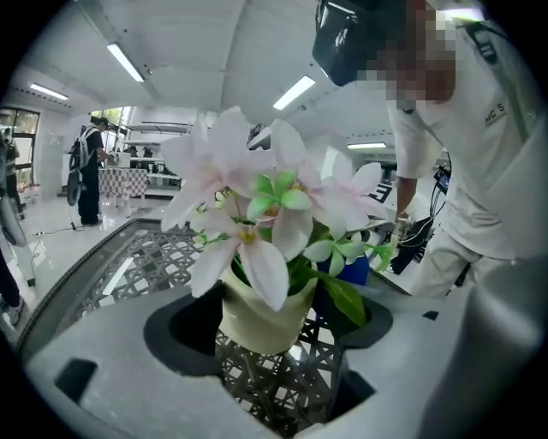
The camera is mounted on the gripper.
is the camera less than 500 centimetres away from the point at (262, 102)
Yes.

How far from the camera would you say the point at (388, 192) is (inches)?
Roughly 8.0 inches from the viewpoint.

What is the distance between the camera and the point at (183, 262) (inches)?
It's about 8.2 inches away.

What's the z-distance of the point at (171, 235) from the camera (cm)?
27.0 centimetres or so.

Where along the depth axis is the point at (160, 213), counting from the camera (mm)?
Looks like 1994 millimetres.

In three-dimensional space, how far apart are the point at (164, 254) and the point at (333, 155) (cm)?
483.5 centimetres or so.

